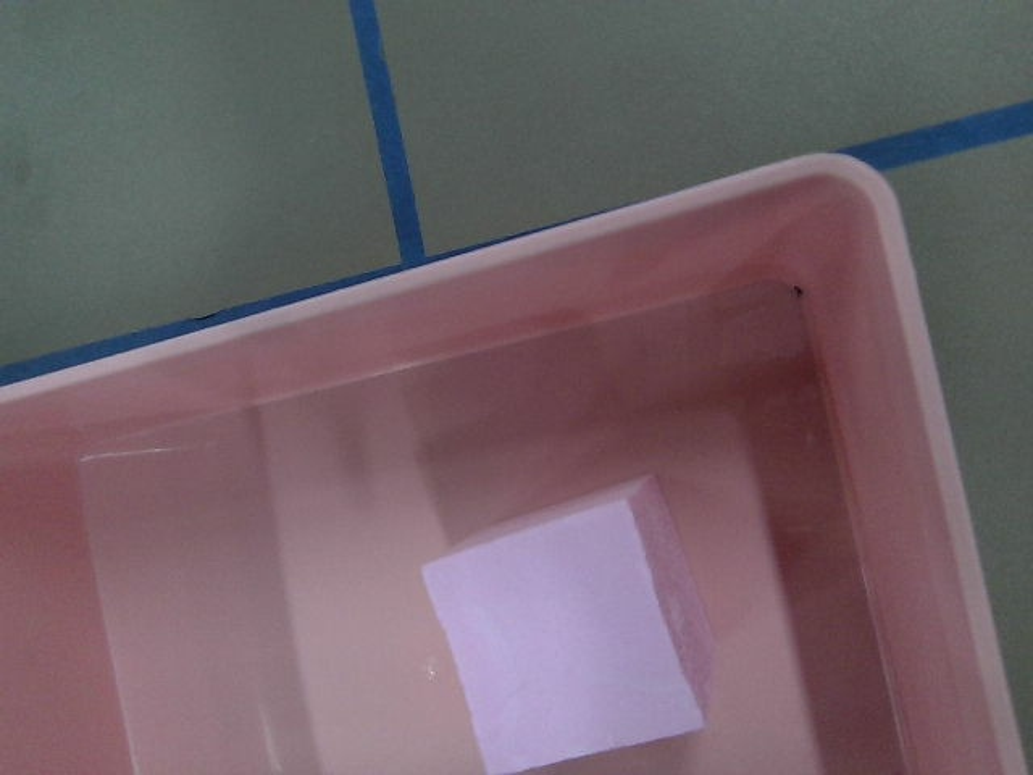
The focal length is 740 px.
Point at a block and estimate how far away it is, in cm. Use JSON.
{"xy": [568, 606], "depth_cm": 19.8}
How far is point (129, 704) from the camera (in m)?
0.317
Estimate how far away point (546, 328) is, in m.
0.259
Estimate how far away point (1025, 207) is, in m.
0.223
